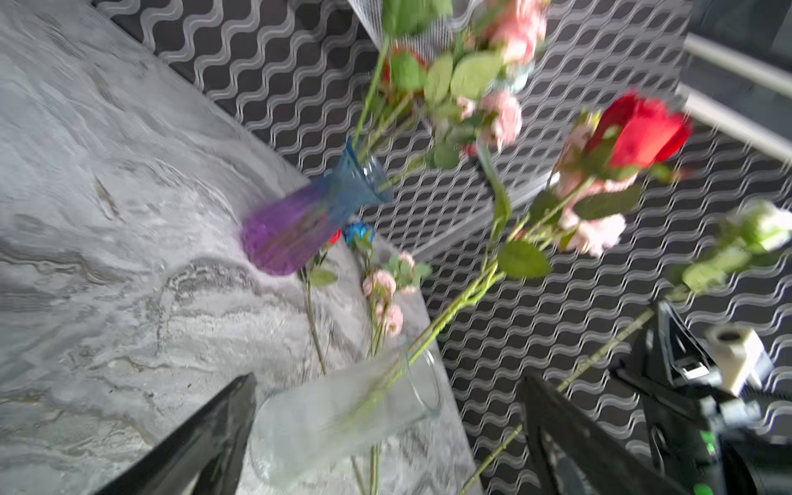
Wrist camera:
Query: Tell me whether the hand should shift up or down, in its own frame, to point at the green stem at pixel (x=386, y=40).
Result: For pointing at the green stem at pixel (x=386, y=40), the required vertical shift in the tool frame is up.
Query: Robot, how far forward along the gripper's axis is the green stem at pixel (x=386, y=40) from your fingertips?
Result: I'd say 29.4 cm.
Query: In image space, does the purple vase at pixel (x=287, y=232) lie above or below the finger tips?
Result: The purple vase at pixel (x=287, y=232) appears above the finger tips in the shot.
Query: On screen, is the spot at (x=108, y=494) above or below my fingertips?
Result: The spot at (x=108, y=494) appears below the fingertips in the picture.
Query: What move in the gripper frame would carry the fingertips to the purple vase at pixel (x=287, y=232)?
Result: Shift 14.0 cm left, 8.9 cm down and 29.1 cm forward.
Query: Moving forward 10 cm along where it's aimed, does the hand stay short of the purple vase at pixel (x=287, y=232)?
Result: yes
